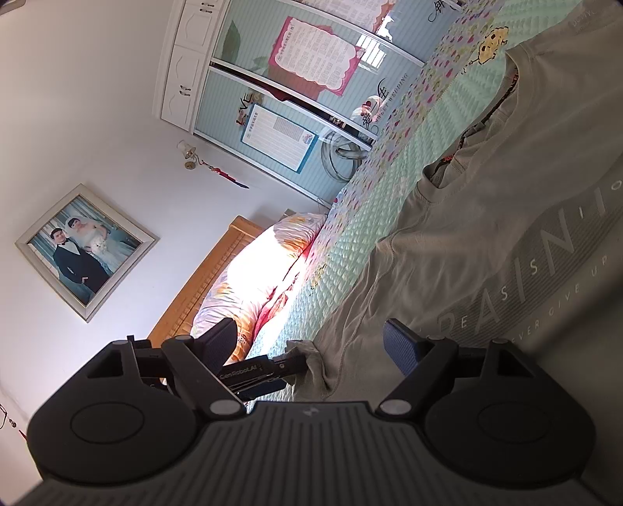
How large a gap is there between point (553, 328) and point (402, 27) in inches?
83.71

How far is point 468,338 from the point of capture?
10.9cm

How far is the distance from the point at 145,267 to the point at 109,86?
149.7 cm

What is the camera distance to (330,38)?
1.64 meters

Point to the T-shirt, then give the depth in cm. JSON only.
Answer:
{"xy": [487, 195], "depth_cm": 14.4}

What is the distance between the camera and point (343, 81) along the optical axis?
6.039ft

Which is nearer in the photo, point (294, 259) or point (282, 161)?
point (294, 259)

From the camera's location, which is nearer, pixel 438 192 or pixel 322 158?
pixel 438 192

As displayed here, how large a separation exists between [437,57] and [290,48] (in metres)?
1.49

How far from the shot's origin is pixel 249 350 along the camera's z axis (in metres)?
1.04

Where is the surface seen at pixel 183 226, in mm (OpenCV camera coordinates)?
(-919, -193, 1931)

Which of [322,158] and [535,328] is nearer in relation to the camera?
[535,328]

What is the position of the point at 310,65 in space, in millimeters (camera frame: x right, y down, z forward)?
(-13, -1380, 1816)

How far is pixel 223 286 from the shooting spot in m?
1.20

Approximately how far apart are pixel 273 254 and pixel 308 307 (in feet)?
2.66

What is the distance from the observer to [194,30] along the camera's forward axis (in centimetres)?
175.9

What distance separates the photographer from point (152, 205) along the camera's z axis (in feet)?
6.22

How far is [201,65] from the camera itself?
1.99 m
